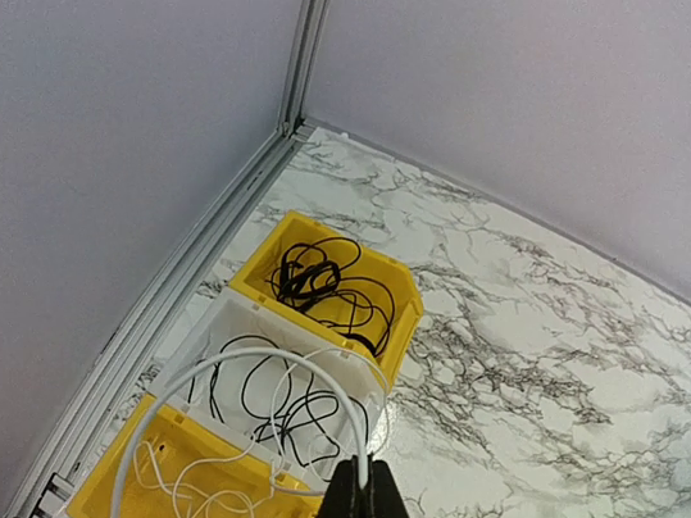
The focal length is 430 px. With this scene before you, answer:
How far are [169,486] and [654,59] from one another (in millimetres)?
761

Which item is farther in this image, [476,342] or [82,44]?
[476,342]

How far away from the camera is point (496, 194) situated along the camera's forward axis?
27.58 inches

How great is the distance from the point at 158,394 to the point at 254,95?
41.9 centimetres

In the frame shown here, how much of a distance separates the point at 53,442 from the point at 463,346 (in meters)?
0.471

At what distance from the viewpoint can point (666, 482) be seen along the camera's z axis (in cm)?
42.6

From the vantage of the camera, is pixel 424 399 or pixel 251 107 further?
pixel 251 107

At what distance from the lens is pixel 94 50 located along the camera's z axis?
0.819ft

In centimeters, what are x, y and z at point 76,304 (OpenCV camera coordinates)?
(-25.4, 4.3, 35.3)

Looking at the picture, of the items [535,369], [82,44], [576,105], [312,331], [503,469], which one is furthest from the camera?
[576,105]

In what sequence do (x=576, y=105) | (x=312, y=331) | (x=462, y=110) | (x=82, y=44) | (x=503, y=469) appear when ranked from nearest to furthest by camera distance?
1. (x=82, y=44)
2. (x=312, y=331)
3. (x=503, y=469)
4. (x=576, y=105)
5. (x=462, y=110)

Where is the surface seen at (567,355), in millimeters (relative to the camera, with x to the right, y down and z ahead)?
(299, 132, 523)

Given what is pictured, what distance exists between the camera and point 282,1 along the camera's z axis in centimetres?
49.6

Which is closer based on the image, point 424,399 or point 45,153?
point 45,153

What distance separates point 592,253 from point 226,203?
612mm

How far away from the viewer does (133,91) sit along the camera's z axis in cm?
31.7

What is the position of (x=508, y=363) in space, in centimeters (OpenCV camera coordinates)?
(19.9, 12.9, 49.6)

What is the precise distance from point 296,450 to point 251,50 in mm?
456

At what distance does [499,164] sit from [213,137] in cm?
44.2

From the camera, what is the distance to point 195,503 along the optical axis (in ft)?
1.071

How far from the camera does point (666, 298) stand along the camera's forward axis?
658mm

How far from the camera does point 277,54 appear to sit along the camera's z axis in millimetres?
567

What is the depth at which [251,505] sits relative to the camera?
0.331 metres
